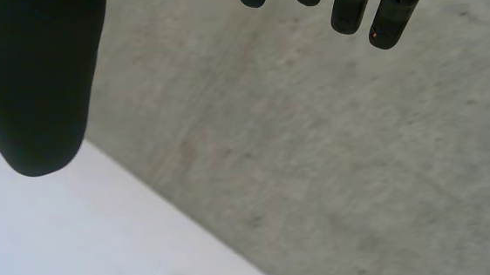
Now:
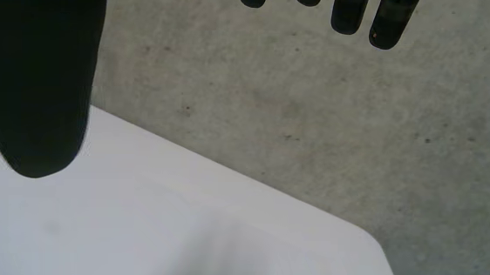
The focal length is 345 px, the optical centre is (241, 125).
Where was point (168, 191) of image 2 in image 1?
out of view
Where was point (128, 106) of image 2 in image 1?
[196, 204]
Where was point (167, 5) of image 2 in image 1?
[257, 114]
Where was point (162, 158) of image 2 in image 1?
[225, 273]
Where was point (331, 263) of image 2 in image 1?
out of view
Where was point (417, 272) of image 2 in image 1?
out of view
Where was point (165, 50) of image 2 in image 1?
[245, 156]
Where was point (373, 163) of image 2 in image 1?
out of view
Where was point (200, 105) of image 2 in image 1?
[270, 218]
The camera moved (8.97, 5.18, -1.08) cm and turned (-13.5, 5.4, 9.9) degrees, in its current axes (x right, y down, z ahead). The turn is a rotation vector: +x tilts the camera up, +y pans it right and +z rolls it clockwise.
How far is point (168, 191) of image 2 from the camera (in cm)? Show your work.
Match in image 1: out of view, so can't triangulate
Depth by eye ≈ 51.7 cm
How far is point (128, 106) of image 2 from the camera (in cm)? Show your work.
Match in image 1: (196, 204)
Lens distortion: small
With the camera's turn undone = (196, 204) rotated by (13.5, -5.4, -9.9) degrees = (171, 131)
Disparity in x = 171 − 128 = 43 px
Pixels from centre = 171 − 241 = -70 px
Depth = (focal length × move right − pixels from centre × move ahead) ÷ disparity = (345 × 8.97 − (-70) × (-1.08)) ÷ 43 = (3094.65 − 75.6) ÷ 43 = 3019.05 ÷ 43 = 70.2 cm
